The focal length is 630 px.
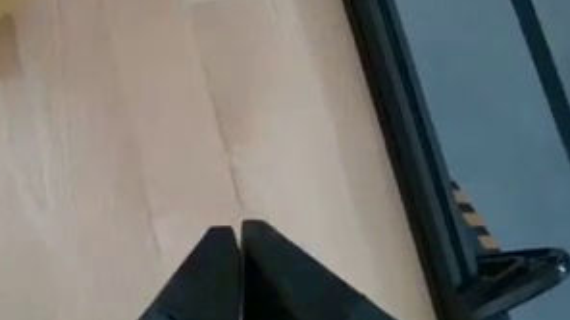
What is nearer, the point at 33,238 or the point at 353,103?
the point at 33,238

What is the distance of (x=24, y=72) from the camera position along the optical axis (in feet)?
0.917

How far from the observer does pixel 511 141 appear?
161.5 cm

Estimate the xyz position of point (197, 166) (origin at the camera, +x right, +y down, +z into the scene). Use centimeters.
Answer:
(-4.4, 0.3, 31.3)

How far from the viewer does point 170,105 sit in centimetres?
31.3

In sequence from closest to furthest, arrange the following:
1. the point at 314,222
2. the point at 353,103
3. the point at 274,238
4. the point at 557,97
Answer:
the point at 274,238, the point at 314,222, the point at 353,103, the point at 557,97

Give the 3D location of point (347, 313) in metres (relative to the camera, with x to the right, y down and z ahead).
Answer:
(0.007, 0.018, 0.075)

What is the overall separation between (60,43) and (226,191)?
110 millimetres

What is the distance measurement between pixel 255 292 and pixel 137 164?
0.728 feet

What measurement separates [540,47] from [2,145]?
1.684m

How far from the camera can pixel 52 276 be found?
26.7 cm

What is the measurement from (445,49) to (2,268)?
4.768 ft

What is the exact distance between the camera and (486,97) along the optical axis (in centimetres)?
161.1

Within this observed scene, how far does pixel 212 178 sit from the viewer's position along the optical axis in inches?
12.42

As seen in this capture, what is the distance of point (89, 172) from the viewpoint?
0.285m

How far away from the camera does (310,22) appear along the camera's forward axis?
367mm

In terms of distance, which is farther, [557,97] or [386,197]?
[557,97]

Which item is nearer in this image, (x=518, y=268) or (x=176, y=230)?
(x=176, y=230)

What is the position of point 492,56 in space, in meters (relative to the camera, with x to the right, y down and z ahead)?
(0.493, -0.252, 1.653)

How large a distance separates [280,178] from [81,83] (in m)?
0.113

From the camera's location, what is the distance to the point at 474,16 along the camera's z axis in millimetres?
1660

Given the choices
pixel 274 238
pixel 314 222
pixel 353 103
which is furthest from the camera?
pixel 353 103
